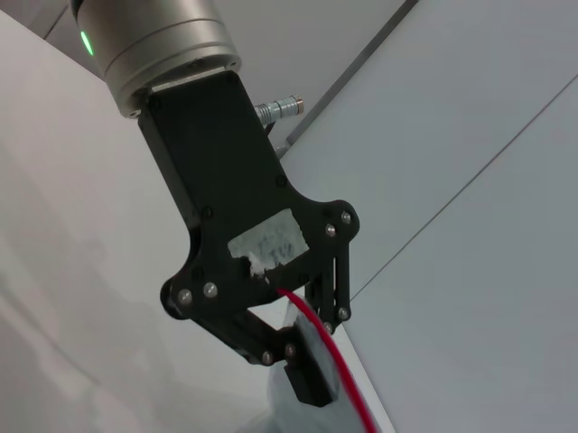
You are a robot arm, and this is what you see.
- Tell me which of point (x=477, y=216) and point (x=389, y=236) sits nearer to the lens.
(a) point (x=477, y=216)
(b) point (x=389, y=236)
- (a)
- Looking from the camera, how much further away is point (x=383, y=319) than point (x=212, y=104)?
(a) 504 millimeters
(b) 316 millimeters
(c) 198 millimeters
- (a)
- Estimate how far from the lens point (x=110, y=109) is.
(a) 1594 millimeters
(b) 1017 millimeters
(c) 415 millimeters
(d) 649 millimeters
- (d)
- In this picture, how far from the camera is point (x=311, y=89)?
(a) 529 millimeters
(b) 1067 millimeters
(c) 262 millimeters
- (b)
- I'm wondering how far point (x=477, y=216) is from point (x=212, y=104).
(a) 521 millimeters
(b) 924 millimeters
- (a)
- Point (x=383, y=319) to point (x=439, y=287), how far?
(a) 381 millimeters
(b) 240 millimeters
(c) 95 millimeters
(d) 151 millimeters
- (c)
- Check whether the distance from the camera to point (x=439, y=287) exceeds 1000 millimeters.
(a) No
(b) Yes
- (a)
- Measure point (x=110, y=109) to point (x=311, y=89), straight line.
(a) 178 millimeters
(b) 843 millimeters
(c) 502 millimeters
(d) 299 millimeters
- (c)
